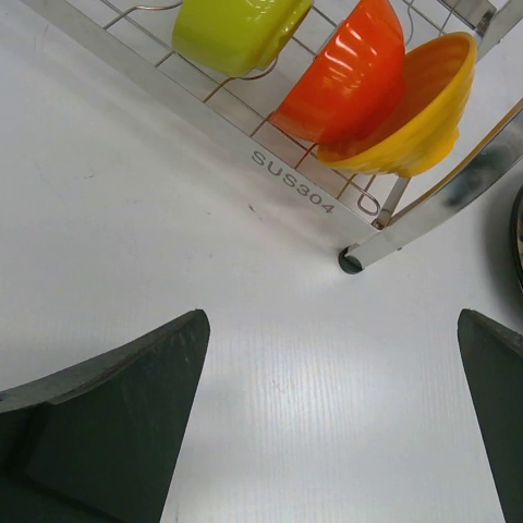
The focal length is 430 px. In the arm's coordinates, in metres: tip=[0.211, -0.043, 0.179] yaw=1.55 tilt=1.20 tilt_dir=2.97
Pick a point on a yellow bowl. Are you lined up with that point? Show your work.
Yellow bowl: pixel (416, 136)
Where the gripper would land, going straight down: (230, 372)
Error right in the picture ≈ 0.072 m
Error up in the picture ≈ 0.124 m
Picture right, in the arm's axes = (cos(yaw), sin(yaw)) = (cos(1.55), sin(1.55)) = (0.021, 1.000)
Picture up, in the arm's axes = (-sin(yaw), cos(yaw)) = (-1.000, 0.021)
Move = error right × picture right + error up × picture up = 0.072 × (0.021, 1.000) + 0.124 × (-1.000, 0.021) = (-0.122, 0.075) m
Target = tip + move = (0.211, -0.043) + (-0.122, 0.075) = (0.089, 0.032) m
Distance to move = √((-0.122)² + 0.075²) = 0.143 m
Lined up (within 0.02 m)? 0.143 ≥ 0.02, so no
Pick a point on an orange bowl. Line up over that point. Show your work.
Orange bowl: pixel (351, 87)
Where the gripper would land, going straight down: (230, 372)
Error right in the picture ≈ 0.037 m
Error up in the picture ≈ 0.155 m
Picture right, in the arm's axes = (cos(yaw), sin(yaw)) = (cos(1.55), sin(1.55)) = (0.021, 1.000)
Picture up, in the arm's axes = (-sin(yaw), cos(yaw)) = (-1.000, 0.021)
Move = error right × picture right + error up × picture up = 0.037 × (0.021, 1.000) + 0.155 × (-1.000, 0.021) = (-0.154, 0.040) m
Target = tip + move = (0.211, -0.043) + (-0.154, 0.040) = (0.057, -0.003) m
Distance to move = √((-0.154)² + 0.040²) = 0.159 m
Already lined up (within 0.02 m)? 0.159 ≥ 0.02, so no
